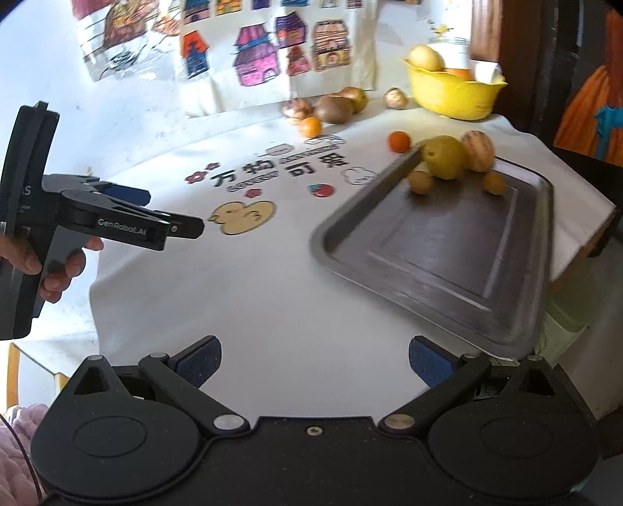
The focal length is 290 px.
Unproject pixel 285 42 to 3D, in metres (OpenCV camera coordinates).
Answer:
(-0.049, -0.382, 0.381)

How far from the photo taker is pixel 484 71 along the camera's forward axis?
1.302ft

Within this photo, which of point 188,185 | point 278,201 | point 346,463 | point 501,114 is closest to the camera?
point 346,463

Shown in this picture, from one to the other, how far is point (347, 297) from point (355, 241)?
0.063 meters

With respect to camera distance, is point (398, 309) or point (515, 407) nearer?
point (515, 407)

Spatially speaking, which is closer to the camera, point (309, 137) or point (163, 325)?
point (163, 325)

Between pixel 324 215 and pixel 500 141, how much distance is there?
1.274ft

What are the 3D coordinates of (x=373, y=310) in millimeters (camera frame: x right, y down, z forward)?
(45, 32, 218)

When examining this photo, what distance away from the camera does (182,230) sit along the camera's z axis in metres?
0.216

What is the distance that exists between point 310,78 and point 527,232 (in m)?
0.438

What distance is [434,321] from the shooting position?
0.195m

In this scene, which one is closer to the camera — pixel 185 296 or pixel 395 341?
pixel 395 341

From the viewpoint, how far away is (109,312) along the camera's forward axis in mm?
233

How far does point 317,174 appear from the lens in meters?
0.350

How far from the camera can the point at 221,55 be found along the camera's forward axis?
36.0 centimetres

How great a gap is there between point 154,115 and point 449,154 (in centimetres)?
45.0

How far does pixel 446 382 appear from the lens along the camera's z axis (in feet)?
0.234

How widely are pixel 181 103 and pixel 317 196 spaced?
1.010 feet

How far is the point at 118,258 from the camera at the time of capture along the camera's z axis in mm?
279

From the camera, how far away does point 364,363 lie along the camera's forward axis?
192mm

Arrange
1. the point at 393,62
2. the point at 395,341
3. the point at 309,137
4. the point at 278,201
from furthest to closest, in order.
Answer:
the point at 393,62 → the point at 309,137 → the point at 278,201 → the point at 395,341

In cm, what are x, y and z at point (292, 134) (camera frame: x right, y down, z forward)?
(-3.6, -21.8, 43.7)

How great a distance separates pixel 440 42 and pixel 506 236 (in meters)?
0.402
